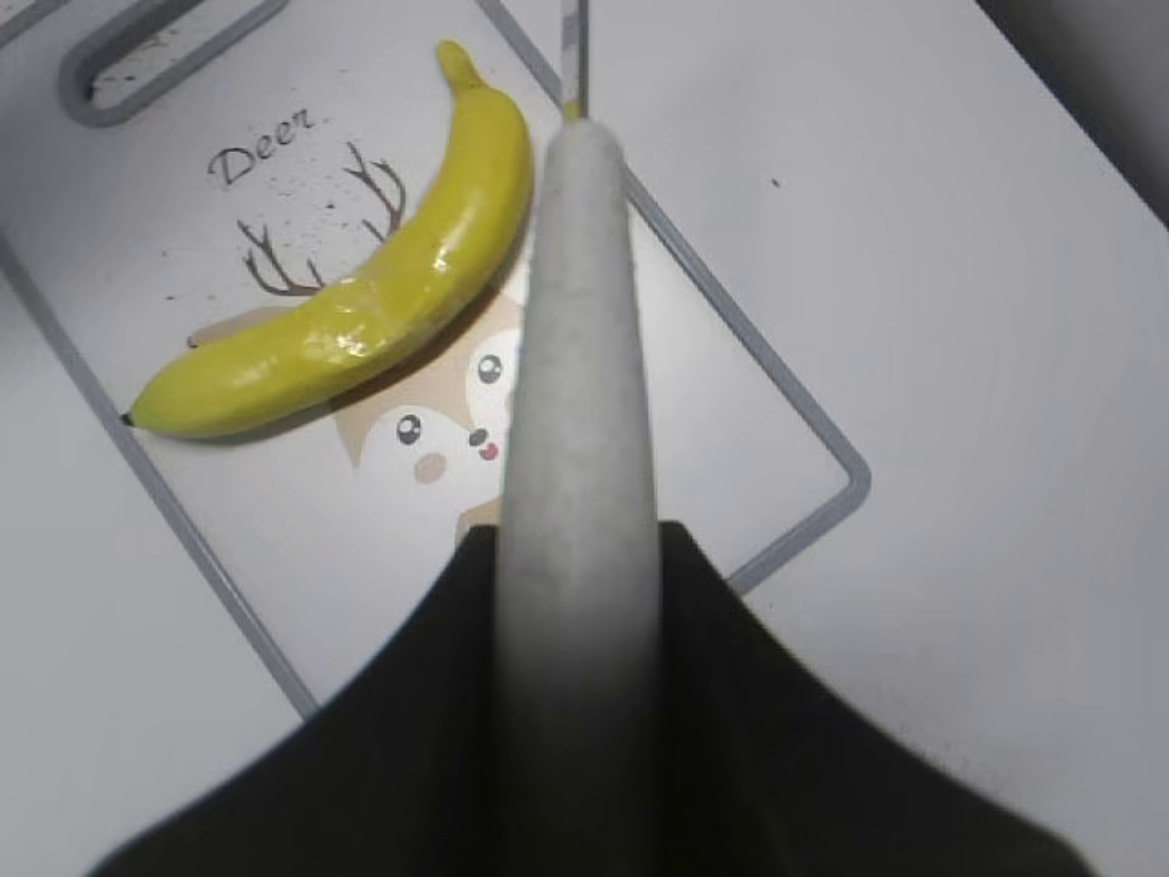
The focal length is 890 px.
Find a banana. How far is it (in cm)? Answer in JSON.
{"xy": [258, 375], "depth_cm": 31.8}
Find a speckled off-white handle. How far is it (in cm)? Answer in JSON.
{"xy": [578, 585], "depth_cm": 9.0}
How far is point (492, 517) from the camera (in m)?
0.34
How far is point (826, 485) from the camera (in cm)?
32.5
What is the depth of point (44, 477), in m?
0.36
